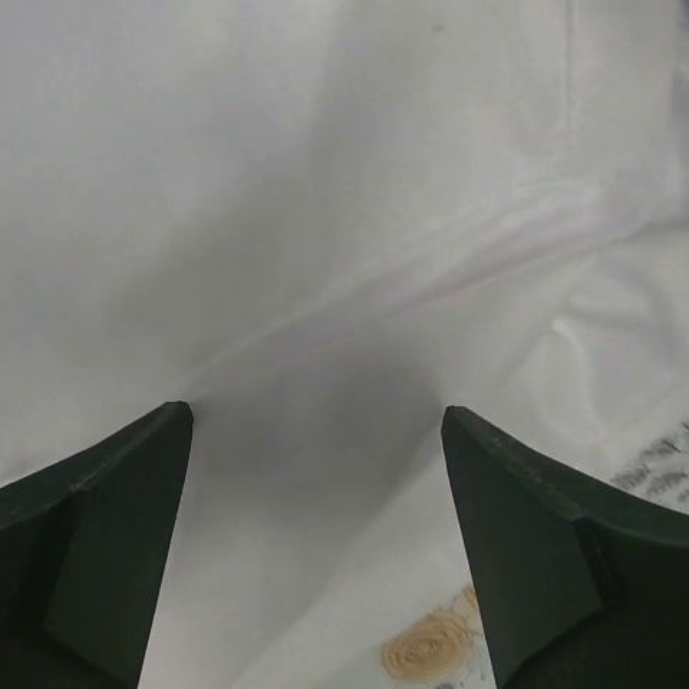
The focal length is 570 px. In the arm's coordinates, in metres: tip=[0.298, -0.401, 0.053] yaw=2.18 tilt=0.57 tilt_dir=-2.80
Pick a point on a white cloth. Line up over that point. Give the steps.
White cloth: pixel (320, 221)
Where the gripper would land: (301, 378)
Offset right in the image ≈ 0.005 m
Offset up in the image ≈ 0.048 m
Image right, in the arm's axes = (cos(yaw), sin(yaw)) = (cos(2.18), sin(2.18)) = (-0.572, 0.820)
Image up, in the arm's axes = (-sin(yaw), cos(yaw)) = (-0.820, -0.572)
Move = offset right × image right + offset up × image up = 0.005 × (-0.572, 0.820) + 0.048 × (-0.820, -0.572) = (-0.042, -0.023) m
Target = tip + move = (0.298, -0.401) + (-0.042, -0.023) = (0.256, -0.424) m
Length of the move = √((-0.042)² + (-0.023)²) = 0.048 m
Already lined up (within 0.02 m)? 0.048 ≥ 0.02, so no
